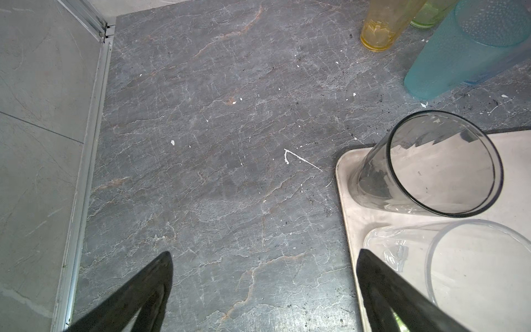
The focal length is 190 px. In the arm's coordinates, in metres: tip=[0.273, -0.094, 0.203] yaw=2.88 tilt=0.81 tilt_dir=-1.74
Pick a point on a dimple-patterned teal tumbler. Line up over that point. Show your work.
Dimple-patterned teal tumbler: at (485, 26)
Spot straight below the gripper: (277, 239)
Offset right in the picture ~ 0.248 m
Offset up in the picture ~ 0.214 m
Picture right, in the arm's axes = (cos(yaw), sin(yaw)) = (cos(2.88), sin(2.88)) = (-0.966, 0.259)
Picture up, in the arm's axes = (-sin(yaw), cos(yaw)) = (-0.259, -0.966)
Move = offset right * picture right + offset up * picture up = 0.248 * (-0.966, 0.259) + 0.214 * (-0.259, -0.966) = (-0.295, -0.142) m
New position = tip + move = (0.273, -0.094) + (-0.295, -0.142) = (-0.022, -0.236) m
Distance to move = sqrt((-0.295)**2 + (-0.142)**2) = 0.327 m
Lined up before moving (within 0.02 m)? 0.327 >= 0.02, so no
